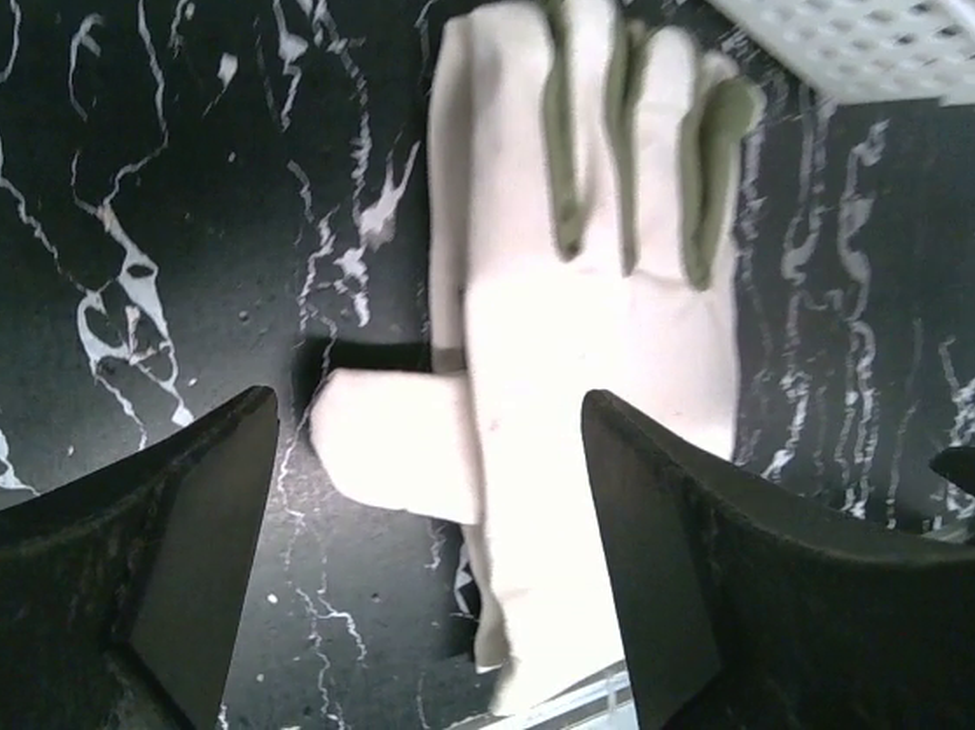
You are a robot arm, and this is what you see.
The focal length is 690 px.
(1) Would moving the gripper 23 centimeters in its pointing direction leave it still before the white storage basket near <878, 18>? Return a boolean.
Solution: false
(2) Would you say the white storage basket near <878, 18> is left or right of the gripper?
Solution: From what I can see, right.
